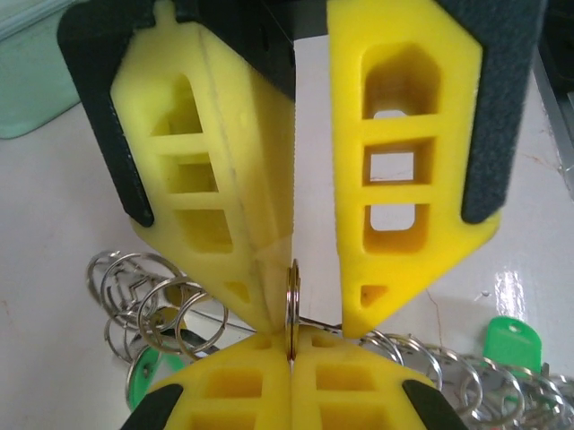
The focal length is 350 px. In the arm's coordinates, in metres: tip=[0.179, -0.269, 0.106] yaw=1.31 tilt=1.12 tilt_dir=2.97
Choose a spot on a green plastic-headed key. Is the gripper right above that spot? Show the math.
Green plastic-headed key: pixel (511, 345)
Where the gripper would land: (293, 345)
Error right in the picture ≈ 0.087 m
Error up in the picture ≈ 0.021 m
Picture right, in the arm's axes = (cos(yaw), sin(yaw)) = (cos(1.31), sin(1.31)) = (0.258, 0.966)
Picture up, in the arm's axes = (-sin(yaw), cos(yaw)) = (-0.966, 0.258)
Move = error right × picture right + error up × picture up = 0.087 × (0.258, 0.966) + 0.021 × (-0.966, 0.258) = (0.002, 0.089) m
Goal = tip + move = (0.179, -0.269) + (0.002, 0.089) = (0.181, -0.180) m
Distance to move = √(0.002² + 0.089²) = 0.089 m
Lined up (within 0.02 m)? 0.089 ≥ 0.02, so no
